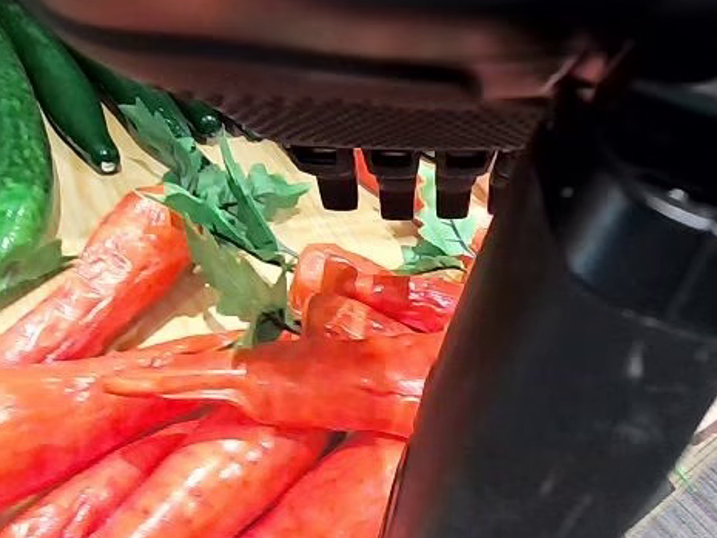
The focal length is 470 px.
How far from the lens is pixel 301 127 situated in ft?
0.26

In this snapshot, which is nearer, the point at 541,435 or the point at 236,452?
the point at 541,435

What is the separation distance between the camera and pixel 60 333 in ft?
0.61

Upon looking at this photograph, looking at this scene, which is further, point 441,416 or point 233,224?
point 233,224

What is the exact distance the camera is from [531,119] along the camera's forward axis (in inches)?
2.43

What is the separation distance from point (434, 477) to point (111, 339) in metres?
0.17

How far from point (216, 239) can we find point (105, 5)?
0.17 m

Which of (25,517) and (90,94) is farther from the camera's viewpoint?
(90,94)

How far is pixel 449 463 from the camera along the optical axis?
71 mm

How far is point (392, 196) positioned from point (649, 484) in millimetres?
111

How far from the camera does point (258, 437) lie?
166mm

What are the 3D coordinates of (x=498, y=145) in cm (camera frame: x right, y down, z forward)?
(2.3, -2.0, 7.5)

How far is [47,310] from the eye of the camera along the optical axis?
191mm

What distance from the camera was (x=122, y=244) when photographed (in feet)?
0.72

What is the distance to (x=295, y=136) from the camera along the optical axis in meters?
0.09

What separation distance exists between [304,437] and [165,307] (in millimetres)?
94

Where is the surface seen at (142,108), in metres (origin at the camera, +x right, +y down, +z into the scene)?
(-0.119, -0.090, 0.287)

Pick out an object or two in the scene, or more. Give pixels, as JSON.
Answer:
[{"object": "carrots", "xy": [273, 386]}]
